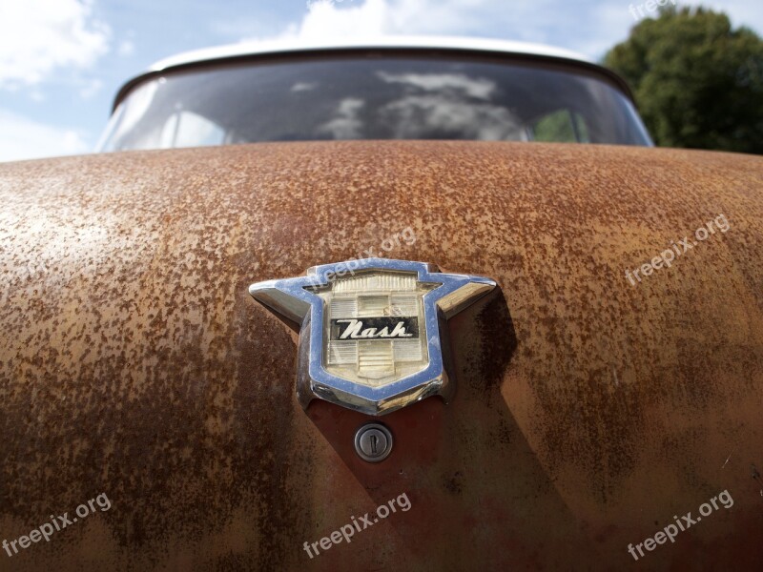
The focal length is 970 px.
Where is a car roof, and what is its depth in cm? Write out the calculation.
Pixel: (367, 44)
Opposite edges: (119, 90), (611, 71)
Size in pixels = √((611 - 119)² + (90 - 71)²) = 492 px
True size ≈ 116.9 cm
Distance from the camera = focal length · true size / size in pixels = 970 · 116.9 / 492 = 230.5 cm
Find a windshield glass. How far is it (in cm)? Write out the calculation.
Pixel: (371, 105)
Opposite edges: (119, 105), (627, 101)
Size in pixels = √((627 - 119)² + (105 - 101)²) = 508 px
True size ≈ 116.1 cm
Distance from the camera = focal length · true size / size in pixels = 970 · 116.1 / 508 = 221.7 cm
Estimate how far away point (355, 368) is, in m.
1.236
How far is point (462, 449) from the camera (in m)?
1.241
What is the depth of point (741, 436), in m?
1.274
